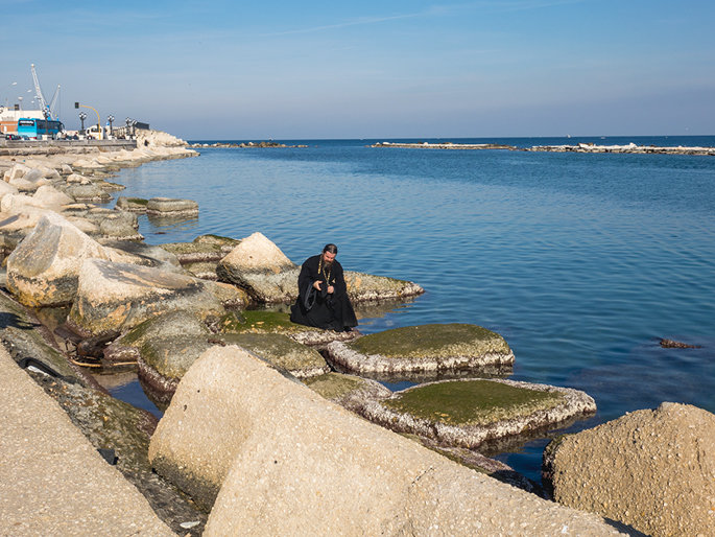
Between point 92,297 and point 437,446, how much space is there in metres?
9.30

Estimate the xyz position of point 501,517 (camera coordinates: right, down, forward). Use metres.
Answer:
(1.09, 1.88, 4.56)

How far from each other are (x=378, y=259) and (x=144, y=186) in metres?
41.1

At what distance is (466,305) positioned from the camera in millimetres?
18991

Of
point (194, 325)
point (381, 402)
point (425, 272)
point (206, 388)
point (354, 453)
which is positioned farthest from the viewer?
point (425, 272)

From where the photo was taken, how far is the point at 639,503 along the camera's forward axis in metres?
6.04

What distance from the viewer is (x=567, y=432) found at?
10506 mm

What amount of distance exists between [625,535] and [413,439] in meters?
5.09

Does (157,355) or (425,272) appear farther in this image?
(425,272)

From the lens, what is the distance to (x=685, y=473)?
5.88 meters

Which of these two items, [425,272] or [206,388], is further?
[425,272]

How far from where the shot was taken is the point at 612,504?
6.24 m

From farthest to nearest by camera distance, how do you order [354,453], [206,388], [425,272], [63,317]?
1. [425,272]
2. [63,317]
3. [206,388]
4. [354,453]

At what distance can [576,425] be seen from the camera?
10.7 m

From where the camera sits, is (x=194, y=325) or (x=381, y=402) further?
(x=194, y=325)

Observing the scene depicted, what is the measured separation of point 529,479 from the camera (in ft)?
29.2

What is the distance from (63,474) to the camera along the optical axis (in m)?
6.53

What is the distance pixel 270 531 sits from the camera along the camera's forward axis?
5643mm

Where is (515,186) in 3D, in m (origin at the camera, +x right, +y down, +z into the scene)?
(16.46, -8.55, 63.21)

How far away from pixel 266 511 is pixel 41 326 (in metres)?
11.5

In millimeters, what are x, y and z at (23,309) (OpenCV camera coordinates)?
(-8633, 1066, 15687)

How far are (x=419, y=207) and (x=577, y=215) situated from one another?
11.3 meters

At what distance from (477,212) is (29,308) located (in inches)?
1230
